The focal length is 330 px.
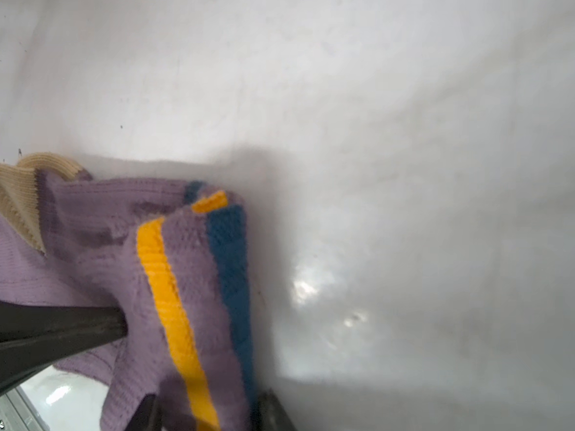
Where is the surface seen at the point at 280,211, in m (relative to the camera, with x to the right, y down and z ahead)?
(-0.003, -0.001, 0.081)

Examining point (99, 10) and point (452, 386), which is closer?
point (452, 386)

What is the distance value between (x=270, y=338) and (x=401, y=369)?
0.105ft

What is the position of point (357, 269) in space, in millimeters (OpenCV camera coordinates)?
(14, 11, 76)

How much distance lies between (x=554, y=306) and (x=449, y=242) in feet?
0.053

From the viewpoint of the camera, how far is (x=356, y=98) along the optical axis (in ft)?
0.224

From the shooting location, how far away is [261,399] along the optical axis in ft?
0.293

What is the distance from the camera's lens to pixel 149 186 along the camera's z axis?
0.299 ft

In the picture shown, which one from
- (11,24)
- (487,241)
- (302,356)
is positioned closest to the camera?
(487,241)

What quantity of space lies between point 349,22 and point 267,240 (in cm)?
4.7

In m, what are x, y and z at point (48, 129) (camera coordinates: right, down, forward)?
(-0.108, -0.037, 0.130)

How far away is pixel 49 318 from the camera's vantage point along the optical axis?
86 millimetres

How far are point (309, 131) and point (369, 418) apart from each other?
0.207 feet

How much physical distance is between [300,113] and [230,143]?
0.065ft

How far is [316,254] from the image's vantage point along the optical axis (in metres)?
0.080

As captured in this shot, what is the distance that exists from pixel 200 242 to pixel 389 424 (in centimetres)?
5.7

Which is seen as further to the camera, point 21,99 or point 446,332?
point 21,99

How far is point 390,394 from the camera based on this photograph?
0.078 m

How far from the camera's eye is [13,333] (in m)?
0.078

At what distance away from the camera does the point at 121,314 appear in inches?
4.00

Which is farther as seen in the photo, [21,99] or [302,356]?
[21,99]

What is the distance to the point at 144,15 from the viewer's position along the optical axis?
89mm

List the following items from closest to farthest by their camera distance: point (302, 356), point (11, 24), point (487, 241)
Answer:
point (487, 241) < point (302, 356) < point (11, 24)
